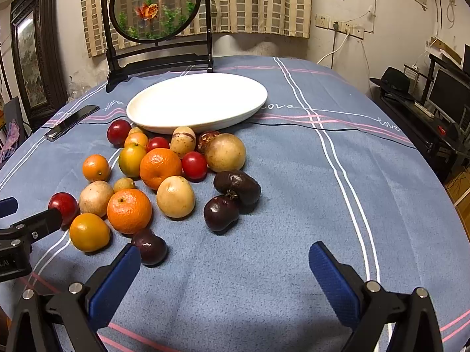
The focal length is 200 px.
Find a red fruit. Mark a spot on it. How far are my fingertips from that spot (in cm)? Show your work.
Where the fingertips would meet: pixel (226, 242), depth ≈ 12.9 cm
Red fruit: pixel (194, 162), depth ≈ 21.3 cm
Ahead = object depth - fingertip depth = 21.3 - 12.9 = 8.4 cm
Right of the fingertips ≈ -3.4 cm
Down from the fingertips ≈ -6.2 cm
Total distance = sqrt(ahead^2 + right^2 + down^2) = sqrt(8.4^2 + (-3.4)^2 + (-6.2)^2) = 11.0 cm
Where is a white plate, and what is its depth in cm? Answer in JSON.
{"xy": [204, 101], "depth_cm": 36.9}
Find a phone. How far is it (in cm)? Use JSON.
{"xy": [58, 131], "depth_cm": 34.8}
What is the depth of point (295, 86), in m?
0.415
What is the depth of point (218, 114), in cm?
32.4
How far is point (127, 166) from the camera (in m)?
0.214
